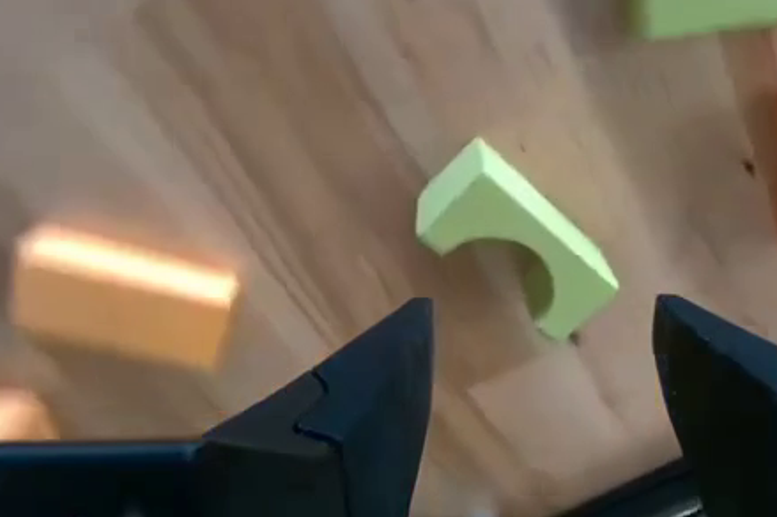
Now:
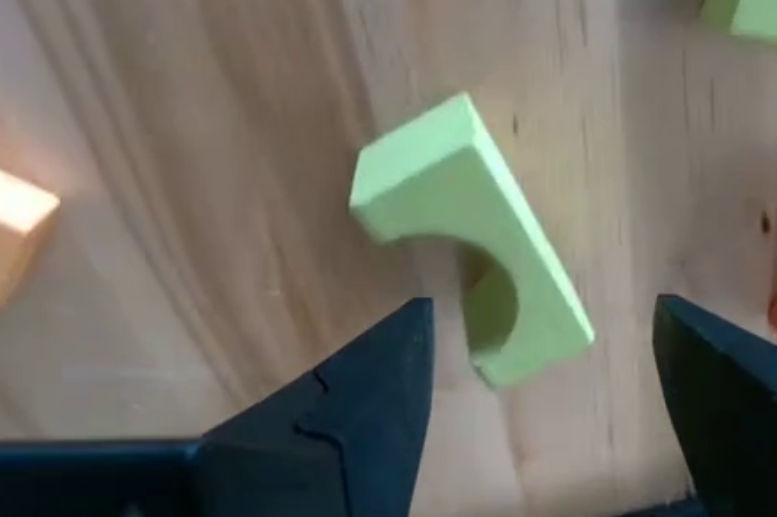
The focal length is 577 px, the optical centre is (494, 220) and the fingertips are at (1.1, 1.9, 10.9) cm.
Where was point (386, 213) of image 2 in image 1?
[441, 235]
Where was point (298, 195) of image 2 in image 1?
[383, 236]
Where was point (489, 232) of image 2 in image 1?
[516, 230]
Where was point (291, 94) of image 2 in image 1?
[360, 171]
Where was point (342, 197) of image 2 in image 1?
[411, 231]
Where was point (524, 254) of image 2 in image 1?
[547, 240]
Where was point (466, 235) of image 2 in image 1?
[501, 235]
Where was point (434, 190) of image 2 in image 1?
[467, 211]
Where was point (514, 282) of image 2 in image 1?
[545, 261]
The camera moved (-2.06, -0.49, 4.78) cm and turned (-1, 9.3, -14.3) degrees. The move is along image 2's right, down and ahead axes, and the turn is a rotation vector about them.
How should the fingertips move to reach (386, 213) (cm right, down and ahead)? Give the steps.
Match in image 1: (441, 235)
Lens distortion: small
With the camera's turn undone = (441, 235) rotated by (1, -9.3, 14.3) degrees = (344, 199)
Parallax in x = 344 - 386 = -42 px
Pixels from centre = 344 - 494 = -150 px
Depth = (focal length × move right - pixels from centre × move ahead) / parallax = (577 × (-2.06) - (-150) × 4.78) / (-42) = (-1188.62 - (-717)) / (-42) = -471.62 / (-42) = 11.2 cm
Right of the camera = (x - centre x) × depth / focal length = (386 - 494) × 11.2 / 577 = -2.1 cm
Down from the camera = (y - centre y) × depth / focal length = (213 - 220) × 11.2 / 577 = -0.1 cm
Offset = (right, down, depth) - fingertips = (-2.1, -0.1, 11.2) - (1.1, 1.9, 10.9) = (-3.2, -2.0, 0.3) cm
Between the fingers? maybe
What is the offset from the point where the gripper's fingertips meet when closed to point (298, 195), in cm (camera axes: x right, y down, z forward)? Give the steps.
Match in image 1: (383, 236)
Lens distortion: small
With the camera's turn undone = (383, 236) rotated by (1, -9.3, 14.3) degrees = (284, 185)
Parallax in x = 284 - 298 = -14 px
Pixels from centre = 284 - 494 = -210 px
Depth = (focal length × move right - pixels from centre × move ahead) / parallax = (577 × (-2.06) - (-210) × 4.78) / (-14) = (-1188.62 - (-1003.8)) / (-14) = -184.82 / (-14) = 13.2 cm
Right of the camera = (x - centre x) × depth / focal length = (298 - 494) × 13.2 / 577 = -4.5 cm
Down from the camera = (y - centre y) × depth / focal length = (195 - 220) × 13.2 / 577 = -0.6 cm
Offset = (right, down, depth) - fingertips = (-4.5, -0.6, 13.2) - (1.1, 1.9, 10.9) = (-5.6, -2.5, 2.3) cm
Between the fingers? no
